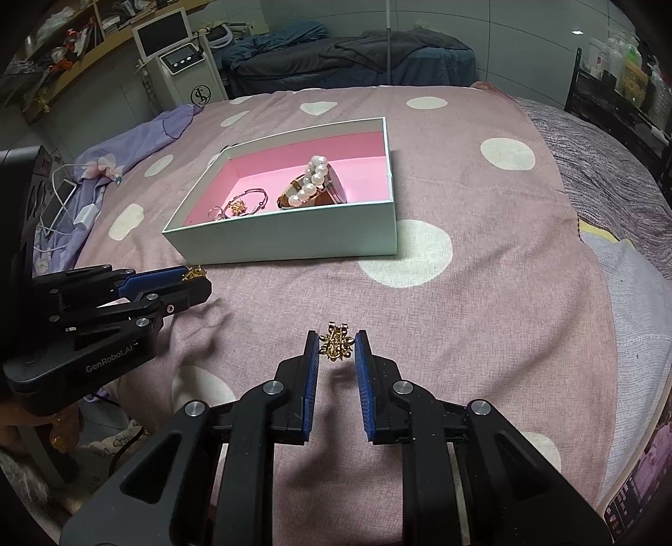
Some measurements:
Question: Which is nearest the camera out of the point at <470, 69> and the point at <313, 248>?
Answer: the point at <313, 248>

Question: What's the difference between how far the point at <208, 89> is and how far the point at <335, 242> is from the camera?
Answer: 37.1 inches

Question: Checking: how far is the point at <486, 334> from the point at <158, 130>?
Answer: 30.0 inches

Question: Checking: how far is the point at <450, 168> from my camera right now?
Answer: 9.1 inches

Question: Taking depth into account, what's the distance between the point at <313, 248> and the point at <470, 69>?
Answer: 46.2 inches

Question: The point at <158, 130> is how far from the camera?
Answer: 18.9 inches

Question: What's the camera's distance to the point at <486, 334>?
Answer: 5.1 inches

